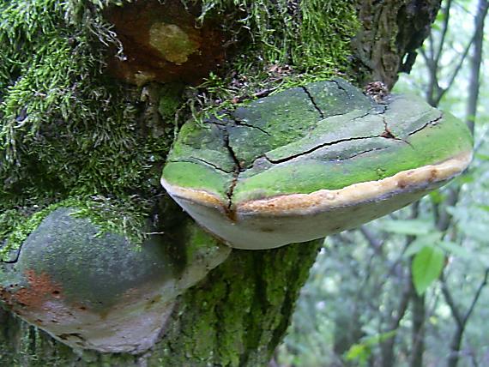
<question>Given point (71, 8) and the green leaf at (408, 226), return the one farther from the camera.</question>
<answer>The green leaf at (408, 226).</answer>
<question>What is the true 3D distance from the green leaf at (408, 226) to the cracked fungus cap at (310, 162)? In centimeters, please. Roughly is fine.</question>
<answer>Around 46 cm, point to point.</answer>
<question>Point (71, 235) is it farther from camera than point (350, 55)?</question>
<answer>no</answer>
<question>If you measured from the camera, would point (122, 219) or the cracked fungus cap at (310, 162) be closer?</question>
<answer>That's the cracked fungus cap at (310, 162).</answer>
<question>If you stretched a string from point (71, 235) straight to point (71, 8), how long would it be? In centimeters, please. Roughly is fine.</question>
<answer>12 cm</answer>
